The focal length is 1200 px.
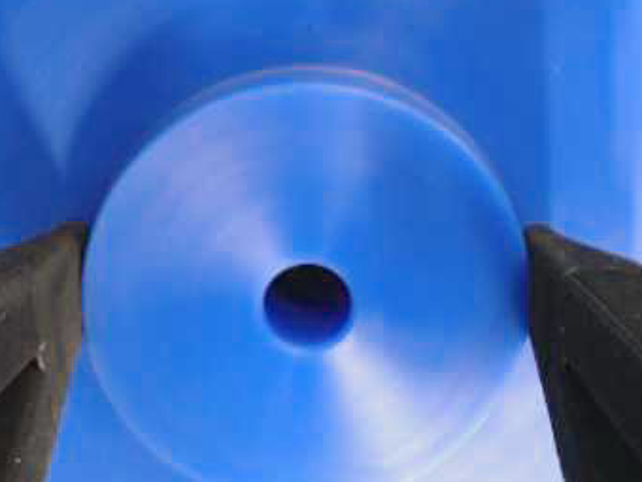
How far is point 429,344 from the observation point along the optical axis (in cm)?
16.6

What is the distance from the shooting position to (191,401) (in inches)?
6.63

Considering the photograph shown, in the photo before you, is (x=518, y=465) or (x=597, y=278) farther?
(x=518, y=465)

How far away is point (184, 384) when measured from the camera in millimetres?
168

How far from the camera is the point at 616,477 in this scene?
134mm

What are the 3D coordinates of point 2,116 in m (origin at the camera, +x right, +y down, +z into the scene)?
(-0.046, -0.018, 0.173)

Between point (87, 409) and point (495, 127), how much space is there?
0.247ft

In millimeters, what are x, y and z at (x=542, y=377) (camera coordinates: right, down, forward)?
(28, 17, 151)

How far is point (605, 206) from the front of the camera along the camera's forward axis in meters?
0.180

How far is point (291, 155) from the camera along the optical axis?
15.8 cm

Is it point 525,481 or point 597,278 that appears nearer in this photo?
point 597,278

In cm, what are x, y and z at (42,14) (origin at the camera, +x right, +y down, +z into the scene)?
(-3.9, -3.2, 17.0)

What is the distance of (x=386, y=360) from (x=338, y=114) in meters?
0.035

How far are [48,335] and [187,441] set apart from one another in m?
0.033

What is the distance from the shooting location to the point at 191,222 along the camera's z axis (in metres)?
0.160

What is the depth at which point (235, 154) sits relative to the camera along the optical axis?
15.7 centimetres

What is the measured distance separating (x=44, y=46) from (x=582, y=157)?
0.262 ft

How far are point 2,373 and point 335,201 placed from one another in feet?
0.163

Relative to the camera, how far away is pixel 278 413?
0.169m
